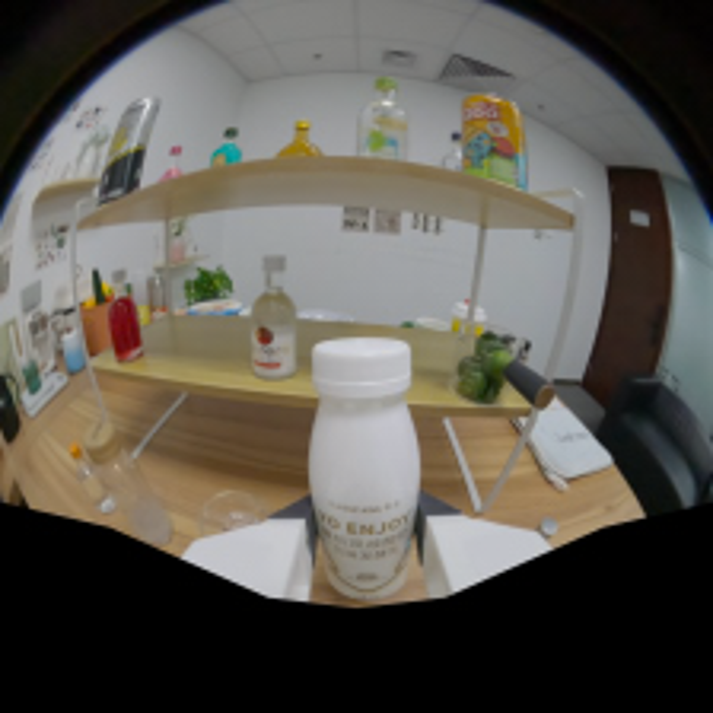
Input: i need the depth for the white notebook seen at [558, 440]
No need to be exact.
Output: I'd say 15 inches.
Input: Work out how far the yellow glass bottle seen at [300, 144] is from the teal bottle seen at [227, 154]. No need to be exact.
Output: My estimate is 4 inches.
